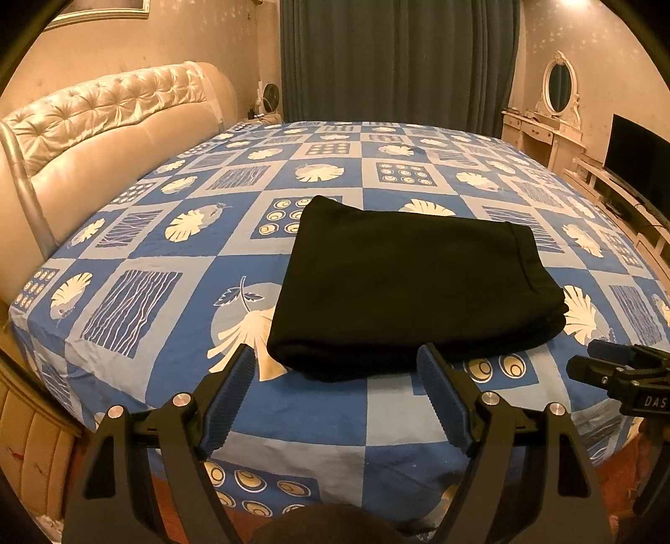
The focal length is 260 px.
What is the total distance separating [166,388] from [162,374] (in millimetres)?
18

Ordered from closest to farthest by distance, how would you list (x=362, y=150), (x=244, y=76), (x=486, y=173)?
(x=486, y=173) → (x=362, y=150) → (x=244, y=76)

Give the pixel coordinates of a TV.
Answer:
[636,158]

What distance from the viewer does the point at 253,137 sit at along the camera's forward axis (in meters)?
1.129

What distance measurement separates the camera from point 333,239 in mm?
297

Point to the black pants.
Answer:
[413, 278]

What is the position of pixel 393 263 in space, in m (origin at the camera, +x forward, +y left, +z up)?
(0.265, -0.060, 0.017)

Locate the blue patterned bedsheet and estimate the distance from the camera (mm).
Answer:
(168, 259), 368 mm

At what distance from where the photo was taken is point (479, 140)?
115.8 cm

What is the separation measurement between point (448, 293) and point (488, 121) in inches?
129.72

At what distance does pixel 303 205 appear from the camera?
483mm

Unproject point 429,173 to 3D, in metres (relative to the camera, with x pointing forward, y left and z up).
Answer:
(0.635, -0.257, 0.295)

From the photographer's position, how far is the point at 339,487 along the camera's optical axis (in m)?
0.158

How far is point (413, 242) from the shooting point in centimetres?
28.7

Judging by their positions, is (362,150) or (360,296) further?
(362,150)

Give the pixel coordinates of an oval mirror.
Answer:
(558,88)

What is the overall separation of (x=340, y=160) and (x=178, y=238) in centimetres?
50.8

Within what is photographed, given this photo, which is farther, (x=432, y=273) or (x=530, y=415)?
(x=432, y=273)

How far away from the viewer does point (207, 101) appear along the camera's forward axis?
3.701 feet

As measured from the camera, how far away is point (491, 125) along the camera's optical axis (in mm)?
2285

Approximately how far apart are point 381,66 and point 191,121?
2.210 metres

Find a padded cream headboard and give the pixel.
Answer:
(104, 125)
